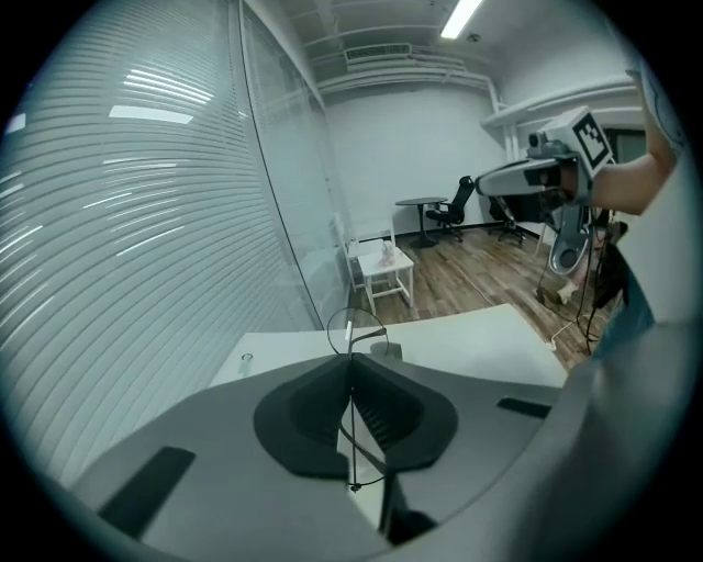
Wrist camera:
At what distance from the camera does the surface at (412,153) appear? Round it. Answer in a sentence. The camera is separated from the surface at (412,153) by 8ft.
How far off is the surface at (317,202) from the surface at (464,181)? Round it. Answer in a sentence. The distance separating the surface at (464,181) and the surface at (317,202) is roughly 9ft.
Say the depth of the surface at (317,202). Round it. Answer in a sentence. In camera coordinates, the surface at (317,202) has a depth of 4ft.
Distance of the surface at (355,247) from the lens? Round it. Answer in a sentence. The surface at (355,247) sits 6ft from the camera.
What's the depth to the surface at (211,190)? Round it. Answer in a sentence. The distance from the camera to the surface at (211,190) is 1ft.
How far is the surface at (464,181) from where the picture was taken? Round it. Answer in a sentence. From the viewpoint of this photo, the surface at (464,181) is 7ft away.
Looking at this photo, what's the depth of the surface at (358,284)? Round it. Answer in a sentence. The estimated depth of the surface at (358,284) from the camera is 6ft.
